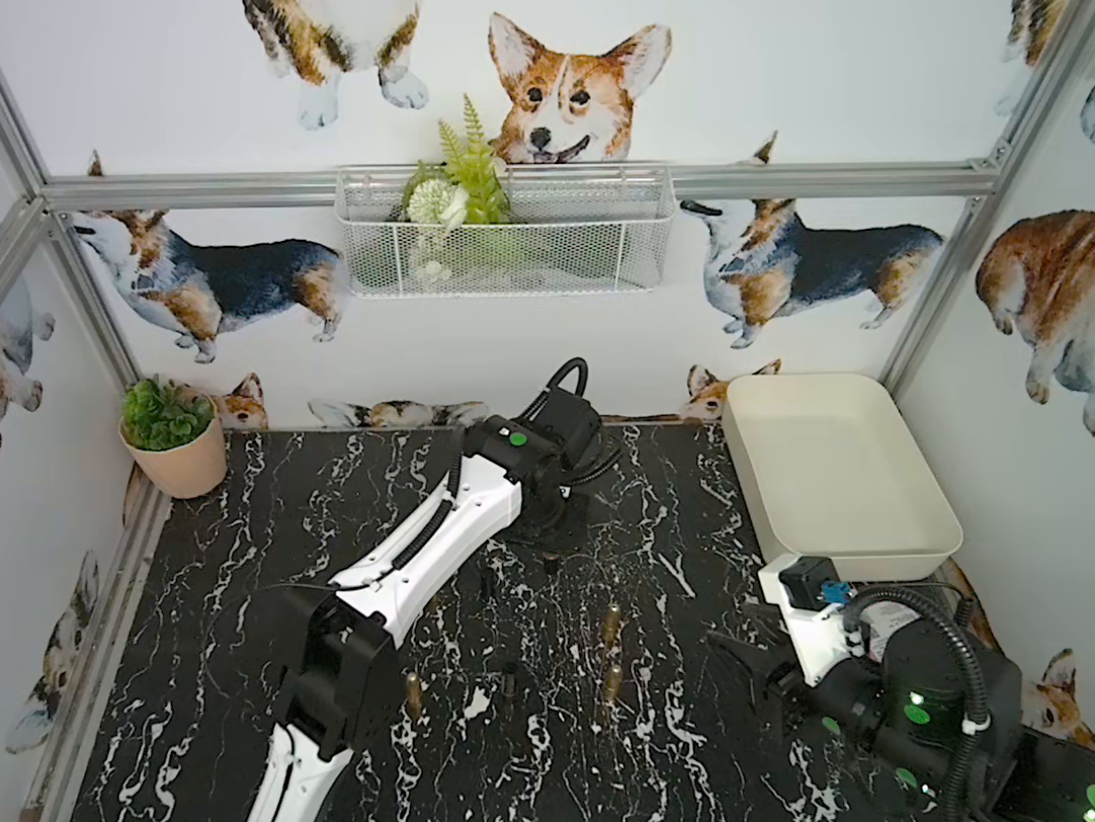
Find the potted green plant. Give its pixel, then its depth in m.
(173, 428), 1.055 m
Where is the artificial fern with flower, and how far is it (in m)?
(461, 189), 0.833 m
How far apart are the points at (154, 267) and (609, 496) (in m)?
0.725
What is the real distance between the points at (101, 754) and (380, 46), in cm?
87.8
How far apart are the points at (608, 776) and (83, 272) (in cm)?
93.4
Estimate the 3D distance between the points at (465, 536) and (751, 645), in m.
0.242
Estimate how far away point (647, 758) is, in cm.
88.9
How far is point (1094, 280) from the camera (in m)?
0.837
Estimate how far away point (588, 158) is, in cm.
94.7
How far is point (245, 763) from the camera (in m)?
0.889
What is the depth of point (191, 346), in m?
1.145
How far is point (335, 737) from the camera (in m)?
0.580
